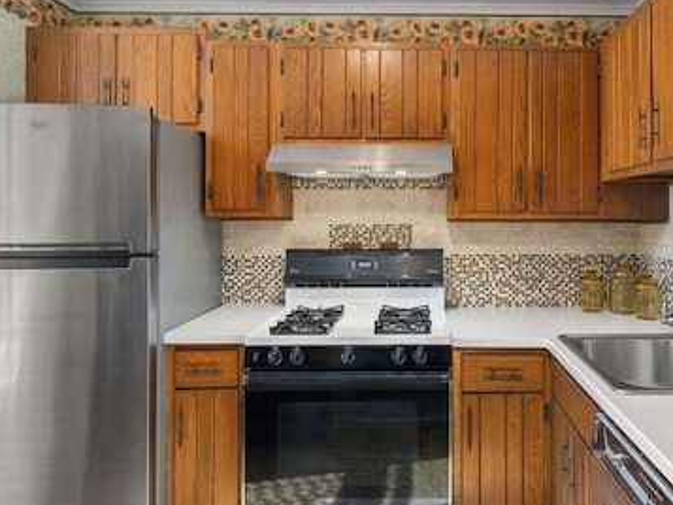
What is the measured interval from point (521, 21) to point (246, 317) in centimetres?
199

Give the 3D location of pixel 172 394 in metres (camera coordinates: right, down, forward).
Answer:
(-0.62, 0.55, 2.44)

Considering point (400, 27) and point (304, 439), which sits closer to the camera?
point (304, 439)

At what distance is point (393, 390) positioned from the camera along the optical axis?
224 cm

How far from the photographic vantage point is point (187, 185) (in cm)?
263

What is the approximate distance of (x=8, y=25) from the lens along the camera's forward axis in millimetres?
2734

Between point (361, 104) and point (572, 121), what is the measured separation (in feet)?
3.25

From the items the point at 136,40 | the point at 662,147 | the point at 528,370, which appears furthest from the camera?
the point at 136,40

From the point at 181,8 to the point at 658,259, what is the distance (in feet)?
8.74

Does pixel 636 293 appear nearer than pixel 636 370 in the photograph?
No

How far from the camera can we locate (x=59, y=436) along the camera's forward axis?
7.61 ft

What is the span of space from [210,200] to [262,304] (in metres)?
0.60

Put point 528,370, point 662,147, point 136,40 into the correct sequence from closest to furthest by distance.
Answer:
1. point 662,147
2. point 528,370
3. point 136,40

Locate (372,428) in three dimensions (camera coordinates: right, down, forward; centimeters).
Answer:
(15, 67, 226)

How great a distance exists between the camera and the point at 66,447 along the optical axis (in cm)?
232

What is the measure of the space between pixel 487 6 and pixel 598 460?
86.0 inches

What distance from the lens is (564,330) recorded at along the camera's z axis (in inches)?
90.4

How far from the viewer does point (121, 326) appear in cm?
230

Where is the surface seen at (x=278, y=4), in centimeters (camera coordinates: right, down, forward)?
(-28, -125, 291)

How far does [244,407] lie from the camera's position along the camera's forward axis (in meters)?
2.36

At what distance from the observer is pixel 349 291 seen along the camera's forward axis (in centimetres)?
288

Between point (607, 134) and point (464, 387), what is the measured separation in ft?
4.15

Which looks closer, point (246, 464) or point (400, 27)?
point (246, 464)
